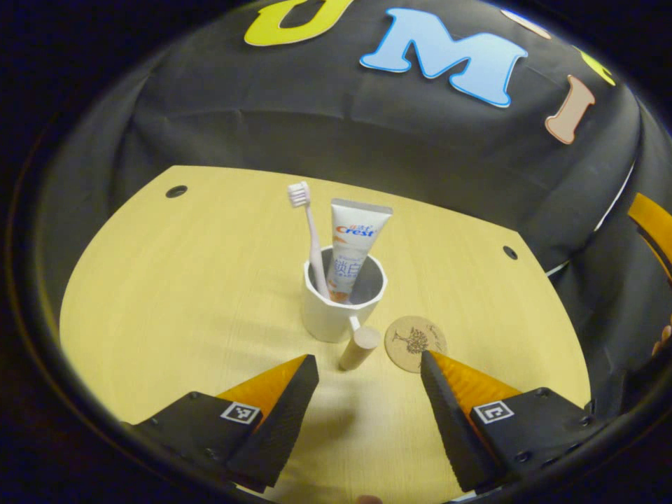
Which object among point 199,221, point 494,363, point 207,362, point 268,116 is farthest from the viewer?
point 268,116

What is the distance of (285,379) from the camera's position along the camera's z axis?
4.24 inches

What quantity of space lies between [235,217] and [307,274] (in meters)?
0.295

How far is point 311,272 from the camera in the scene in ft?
0.745

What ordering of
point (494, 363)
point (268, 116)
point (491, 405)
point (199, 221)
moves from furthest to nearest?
point (268, 116)
point (199, 221)
point (494, 363)
point (491, 405)

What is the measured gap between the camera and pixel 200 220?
0.399m

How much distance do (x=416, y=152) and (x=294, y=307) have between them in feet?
1.803

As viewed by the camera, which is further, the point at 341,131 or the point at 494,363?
the point at 341,131

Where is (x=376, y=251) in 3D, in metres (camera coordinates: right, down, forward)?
(0.076, -0.001, 0.421)

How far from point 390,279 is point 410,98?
1.711ft

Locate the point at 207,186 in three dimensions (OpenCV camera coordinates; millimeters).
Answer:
(-347, -194, 502)

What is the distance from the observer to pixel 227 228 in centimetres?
39.4

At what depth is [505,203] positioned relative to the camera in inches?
23.21

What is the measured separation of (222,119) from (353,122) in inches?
15.88

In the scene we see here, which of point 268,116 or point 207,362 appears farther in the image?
point 268,116

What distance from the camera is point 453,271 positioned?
417mm

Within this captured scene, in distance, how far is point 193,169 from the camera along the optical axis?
57.5cm

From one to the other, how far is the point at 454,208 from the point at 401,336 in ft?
1.865

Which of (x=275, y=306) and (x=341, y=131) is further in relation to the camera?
(x=341, y=131)

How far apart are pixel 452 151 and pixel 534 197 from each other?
363mm

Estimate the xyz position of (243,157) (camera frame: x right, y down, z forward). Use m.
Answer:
(-0.298, -0.328, 0.603)

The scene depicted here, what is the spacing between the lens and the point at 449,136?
1.603ft

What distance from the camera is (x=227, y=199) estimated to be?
18.47 inches
